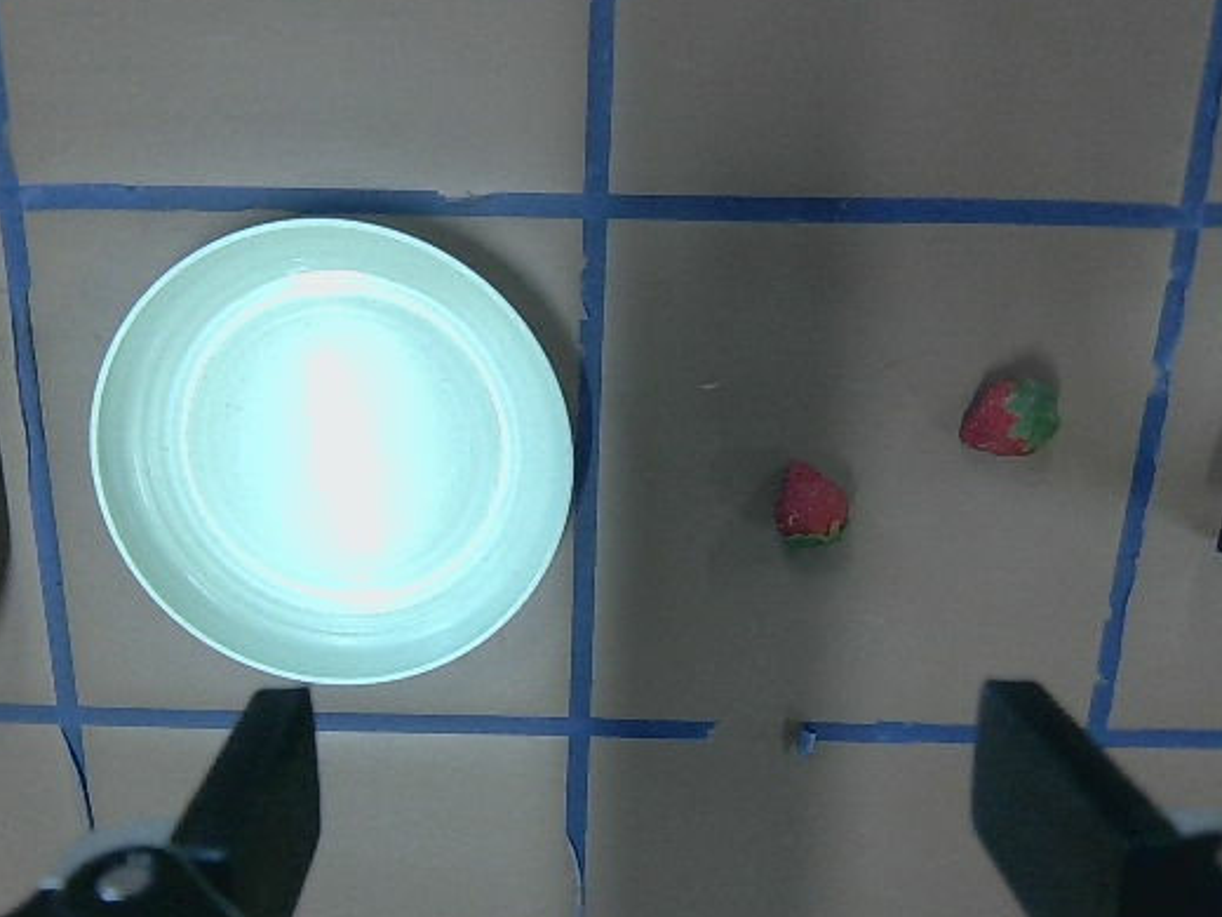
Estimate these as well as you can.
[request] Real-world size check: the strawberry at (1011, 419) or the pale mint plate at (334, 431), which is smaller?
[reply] The strawberry
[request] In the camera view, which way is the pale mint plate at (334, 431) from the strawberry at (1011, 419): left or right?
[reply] Left
